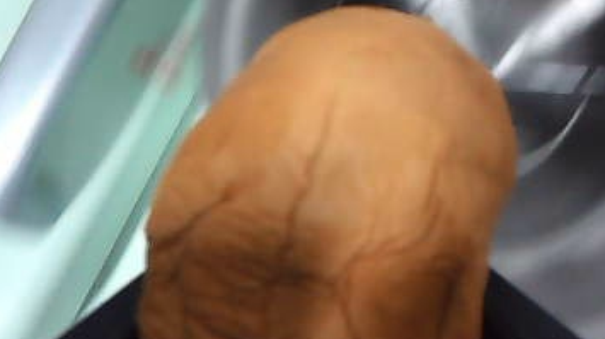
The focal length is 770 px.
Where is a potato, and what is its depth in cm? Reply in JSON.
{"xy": [328, 261], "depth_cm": 8.8}
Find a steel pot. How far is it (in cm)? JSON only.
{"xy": [600, 38], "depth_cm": 22.6}
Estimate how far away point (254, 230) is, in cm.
8.9
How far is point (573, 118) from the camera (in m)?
0.228
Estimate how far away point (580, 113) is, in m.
0.227
